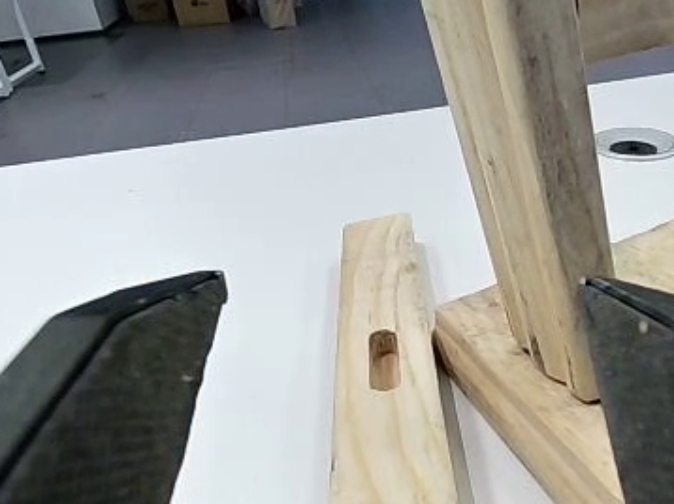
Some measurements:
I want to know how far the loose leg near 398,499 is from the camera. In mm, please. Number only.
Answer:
149
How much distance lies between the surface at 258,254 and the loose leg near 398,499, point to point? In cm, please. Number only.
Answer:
18.6
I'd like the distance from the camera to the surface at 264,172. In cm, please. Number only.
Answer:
41.2
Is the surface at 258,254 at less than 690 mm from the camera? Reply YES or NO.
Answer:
YES.
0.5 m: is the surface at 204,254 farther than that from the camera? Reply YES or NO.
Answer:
NO.
